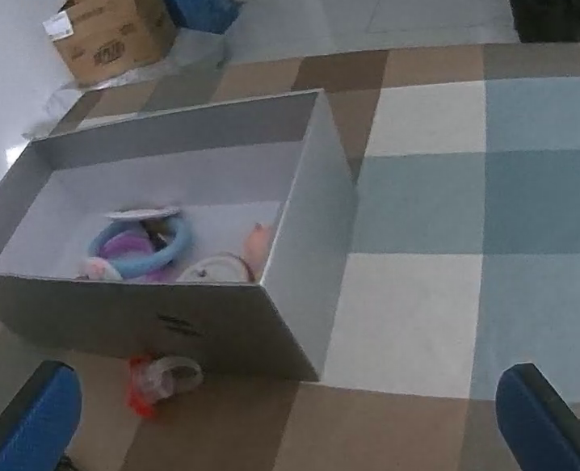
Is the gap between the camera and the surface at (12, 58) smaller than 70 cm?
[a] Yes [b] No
[b]
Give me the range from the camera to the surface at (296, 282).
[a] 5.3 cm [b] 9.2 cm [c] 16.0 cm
[c]
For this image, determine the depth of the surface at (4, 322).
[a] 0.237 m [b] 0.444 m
[a]
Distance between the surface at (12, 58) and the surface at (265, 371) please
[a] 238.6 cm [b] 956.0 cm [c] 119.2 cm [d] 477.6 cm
[c]
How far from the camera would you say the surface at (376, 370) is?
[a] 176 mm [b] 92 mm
[a]
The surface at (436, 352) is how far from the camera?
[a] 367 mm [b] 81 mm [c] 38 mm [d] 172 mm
[d]
